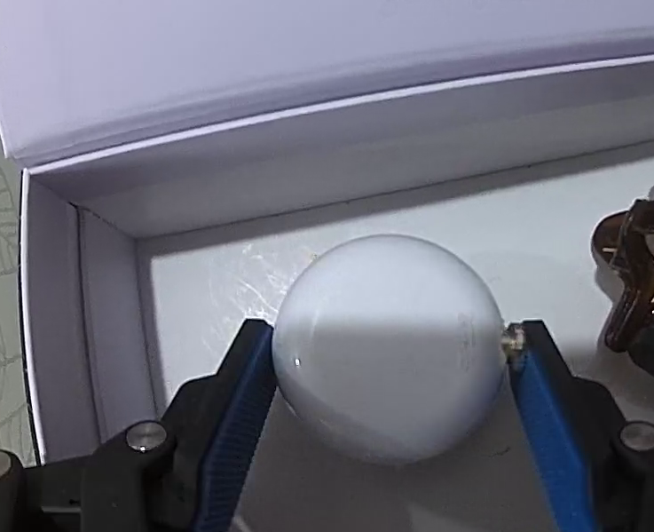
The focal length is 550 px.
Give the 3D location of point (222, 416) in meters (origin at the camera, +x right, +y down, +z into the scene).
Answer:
(-0.018, 0.026, 0.090)

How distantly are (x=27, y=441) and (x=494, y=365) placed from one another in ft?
1.52

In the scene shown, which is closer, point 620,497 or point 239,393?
point 620,497

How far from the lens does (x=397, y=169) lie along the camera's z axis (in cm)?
13.3

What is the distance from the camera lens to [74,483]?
0.253 ft

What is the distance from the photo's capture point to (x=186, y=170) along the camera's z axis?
0.11m

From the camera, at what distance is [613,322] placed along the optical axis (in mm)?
123

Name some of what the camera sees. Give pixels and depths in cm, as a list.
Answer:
- white light bulb (386, 342): 10.6 cm
- white box (57, 289): 10.6 cm

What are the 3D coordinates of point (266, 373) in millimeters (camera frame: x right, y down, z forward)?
(-13, 22, 112)

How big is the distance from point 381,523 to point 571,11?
131mm

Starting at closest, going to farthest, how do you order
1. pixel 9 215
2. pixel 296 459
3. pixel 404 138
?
pixel 404 138 < pixel 296 459 < pixel 9 215

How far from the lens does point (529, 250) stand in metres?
0.14

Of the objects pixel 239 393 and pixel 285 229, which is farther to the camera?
pixel 285 229

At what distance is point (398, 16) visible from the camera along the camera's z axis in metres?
0.09

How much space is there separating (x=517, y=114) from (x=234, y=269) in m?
0.08

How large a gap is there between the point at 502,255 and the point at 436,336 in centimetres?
5.0

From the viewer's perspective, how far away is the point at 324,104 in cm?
9.8

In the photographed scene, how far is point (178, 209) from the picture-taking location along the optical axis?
132mm
